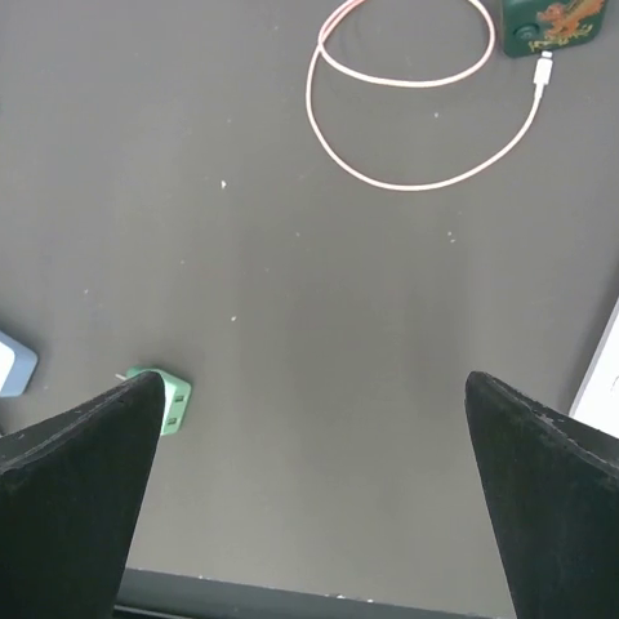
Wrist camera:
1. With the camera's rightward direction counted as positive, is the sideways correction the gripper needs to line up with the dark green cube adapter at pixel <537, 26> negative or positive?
positive
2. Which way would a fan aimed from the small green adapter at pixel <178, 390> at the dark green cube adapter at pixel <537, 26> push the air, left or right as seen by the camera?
right
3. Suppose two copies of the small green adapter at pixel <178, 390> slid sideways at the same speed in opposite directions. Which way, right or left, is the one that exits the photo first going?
left
